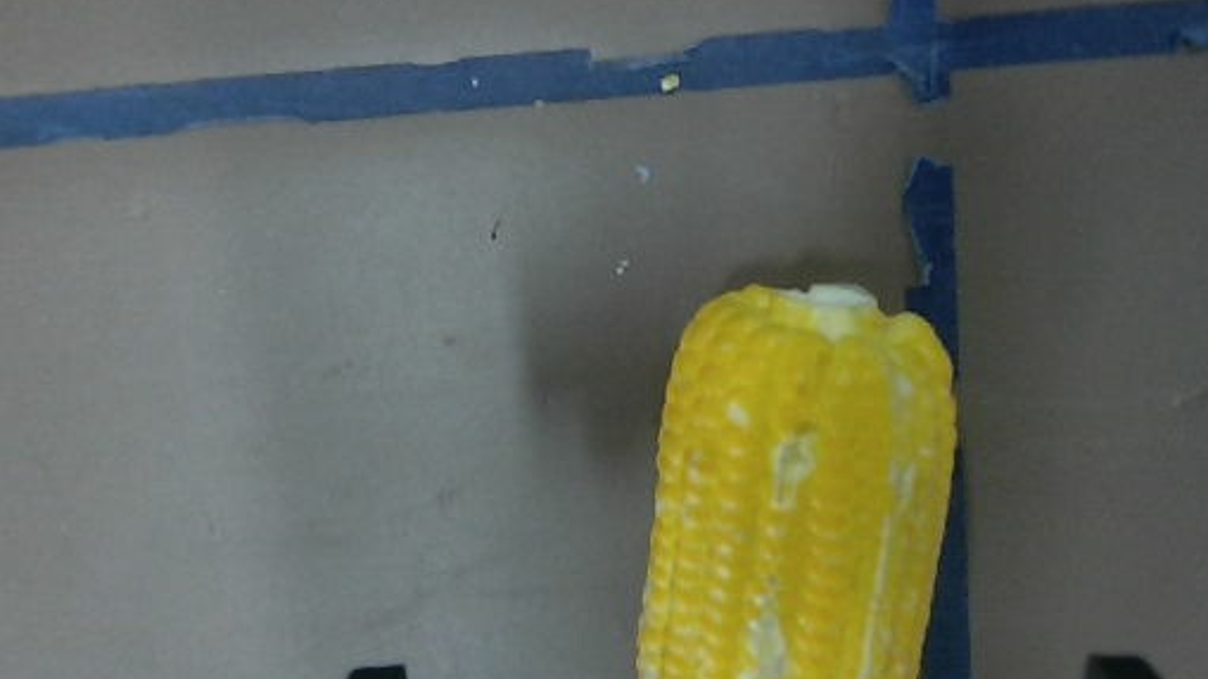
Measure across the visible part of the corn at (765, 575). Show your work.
Real size ≈ 4.6 cm
Edges: (651, 563), (929, 593)
Size in pixels = √((929 − 651)² + (593 − 563)²) = 280 px
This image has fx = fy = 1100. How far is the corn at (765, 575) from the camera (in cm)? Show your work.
Depth = focal length × real size / size in pixels = 1100 × 4.6 / 280 = 18.1 cm
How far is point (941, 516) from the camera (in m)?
0.180
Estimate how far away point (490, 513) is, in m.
0.212
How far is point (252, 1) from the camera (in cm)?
19.8
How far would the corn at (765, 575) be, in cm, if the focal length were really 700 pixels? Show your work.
Depth = focal length × real size / size in pixels = 700 × 4.6 / 280 = 11.5 cm
